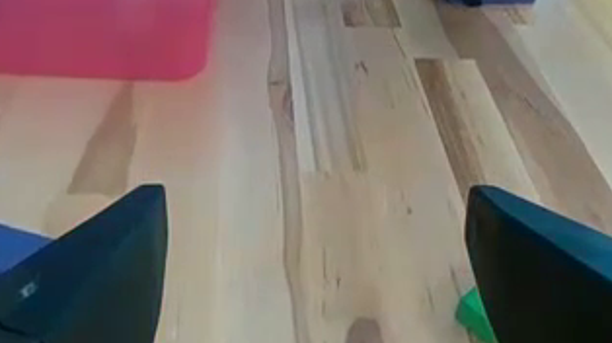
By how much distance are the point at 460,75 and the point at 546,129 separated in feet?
0.225

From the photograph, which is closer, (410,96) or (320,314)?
(320,314)

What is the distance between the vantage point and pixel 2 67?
15.83 inches

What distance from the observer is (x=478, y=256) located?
0.349 ft

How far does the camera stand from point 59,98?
389mm

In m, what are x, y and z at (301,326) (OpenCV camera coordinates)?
(-0.003, 0.068, 0.291)

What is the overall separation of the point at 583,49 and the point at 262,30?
238mm

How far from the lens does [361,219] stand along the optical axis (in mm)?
339

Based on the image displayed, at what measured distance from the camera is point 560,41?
477mm

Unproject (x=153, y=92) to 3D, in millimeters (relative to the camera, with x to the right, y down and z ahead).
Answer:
(-99, -51, 401)

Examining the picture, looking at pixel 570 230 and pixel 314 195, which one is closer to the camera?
pixel 570 230

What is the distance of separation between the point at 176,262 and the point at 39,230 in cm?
7.2

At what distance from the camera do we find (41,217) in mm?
321

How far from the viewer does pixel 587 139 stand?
399 millimetres

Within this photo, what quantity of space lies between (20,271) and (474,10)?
483 mm

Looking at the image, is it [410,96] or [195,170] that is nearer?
[195,170]

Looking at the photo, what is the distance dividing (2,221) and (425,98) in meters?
0.263

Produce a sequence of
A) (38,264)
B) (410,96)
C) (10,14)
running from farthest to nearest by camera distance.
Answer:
(410,96) → (10,14) → (38,264)

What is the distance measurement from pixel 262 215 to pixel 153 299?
237 millimetres

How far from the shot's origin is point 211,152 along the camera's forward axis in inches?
14.37

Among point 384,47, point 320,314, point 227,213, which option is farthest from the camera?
point 384,47

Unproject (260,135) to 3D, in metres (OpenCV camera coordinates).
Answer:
(-0.028, -0.022, 0.379)

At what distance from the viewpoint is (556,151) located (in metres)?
0.389
